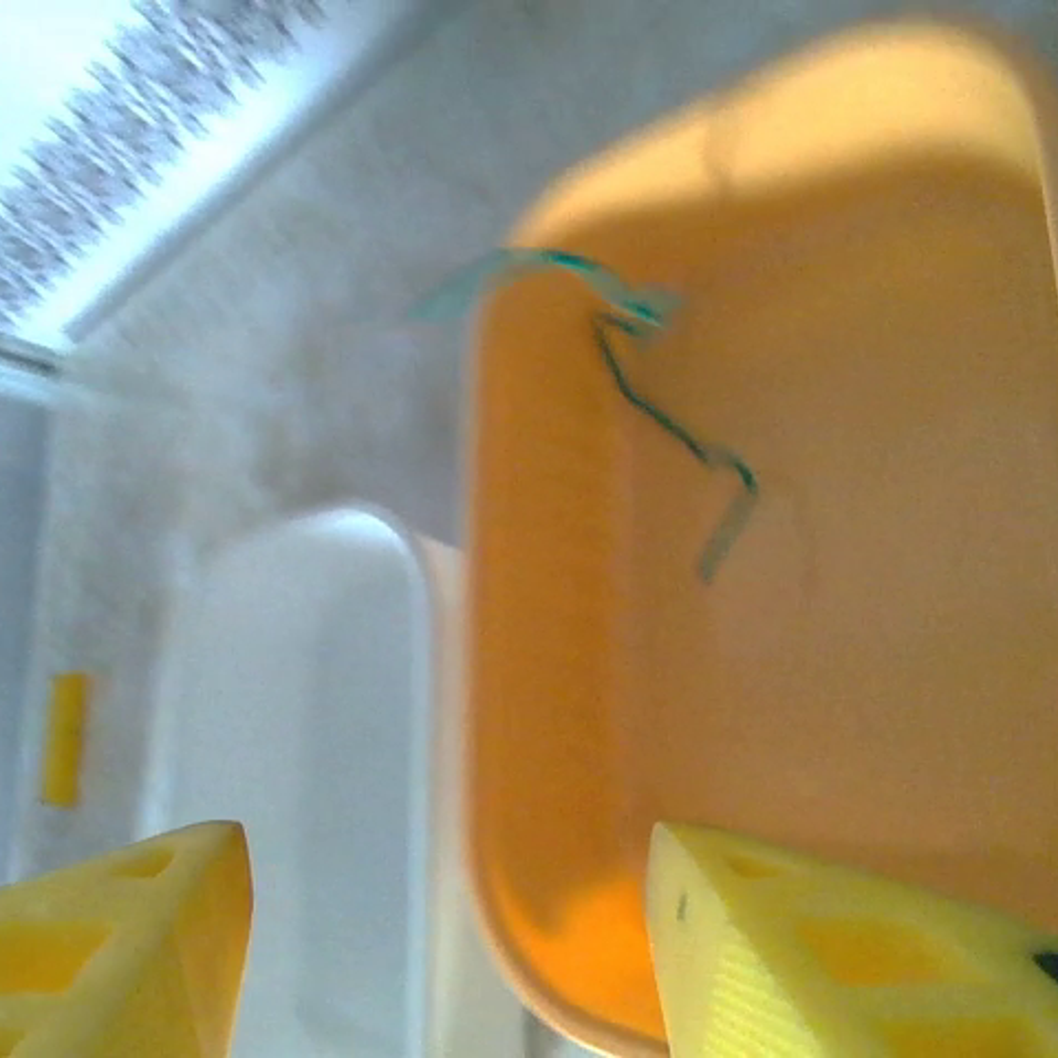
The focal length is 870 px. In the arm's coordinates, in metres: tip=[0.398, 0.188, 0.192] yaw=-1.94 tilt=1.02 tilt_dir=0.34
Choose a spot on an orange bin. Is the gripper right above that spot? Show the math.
Orange bin: at (895, 693)
Where the gripper would land: (974, 803)
Offset right in the image ≈ -0.015 m
Offset up in the image ≈ 0.028 m
Image right, in the arm's axes = (cos(yaw), sin(yaw)) = (cos(-1.94), sin(-1.94)) = (-0.361, -0.933)
Image up, in the arm's axes = (-sin(yaw), cos(yaw)) = (0.933, -0.361)
Move = offset right * image right + offset up * image up = -0.015 * (-0.361, -0.933) + 0.028 * (0.933, -0.361) = (0.032, 0.004) m
Goal = tip + move = (0.398, 0.188) + (0.032, 0.004) = (0.430, 0.192) m
Length of the move = sqrt(0.032^2 + 0.004^2) = 0.032 m
Lined up (within 0.02 m)? 0.032 >= 0.02, so no
